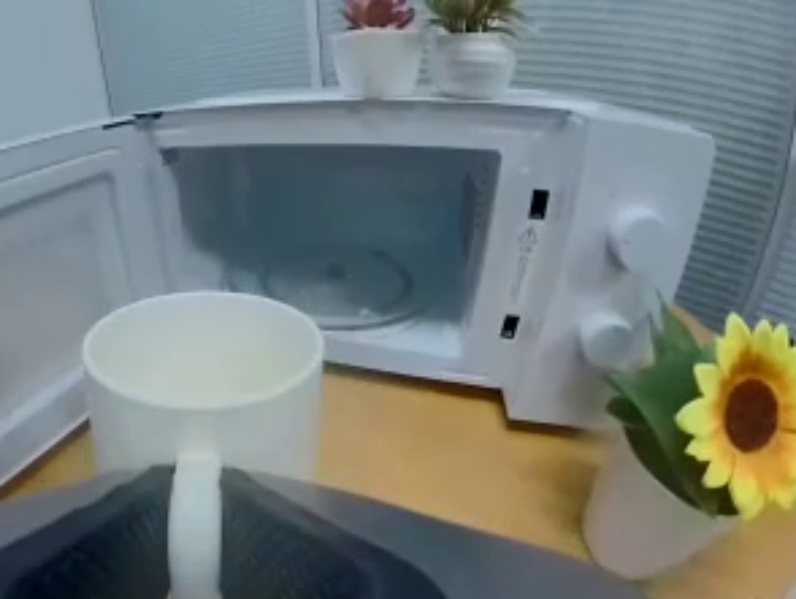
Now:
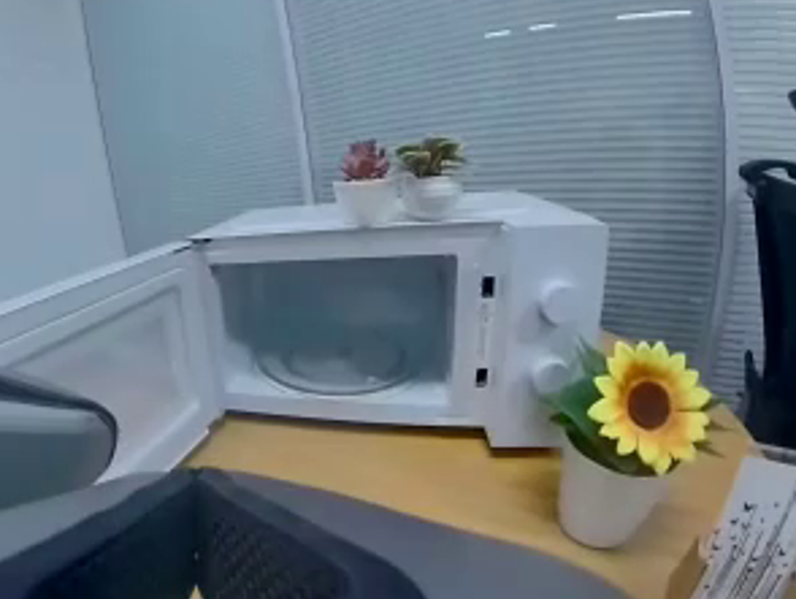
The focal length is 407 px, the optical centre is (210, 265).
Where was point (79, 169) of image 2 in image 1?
[67, 63]
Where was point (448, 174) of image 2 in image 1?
[496, 32]
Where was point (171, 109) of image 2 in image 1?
out of view
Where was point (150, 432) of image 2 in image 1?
[76, 355]
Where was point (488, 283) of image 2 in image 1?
[540, 198]
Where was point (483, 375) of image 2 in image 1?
[513, 324]
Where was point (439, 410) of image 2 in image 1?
[447, 362]
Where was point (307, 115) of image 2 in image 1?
[319, 2]
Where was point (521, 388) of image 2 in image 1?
[563, 350]
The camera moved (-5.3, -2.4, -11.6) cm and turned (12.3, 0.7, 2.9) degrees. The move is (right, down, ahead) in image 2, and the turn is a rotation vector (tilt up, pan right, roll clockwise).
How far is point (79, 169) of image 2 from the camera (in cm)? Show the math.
In image 1: (67, 63)
Lens distortion: too large to triangulate
Estimated depth ≈ 191.1 cm
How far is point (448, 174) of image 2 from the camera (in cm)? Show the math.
In image 1: (496, 32)
Lens distortion: too large to triangulate
Estimated depth ≈ 36.8 cm
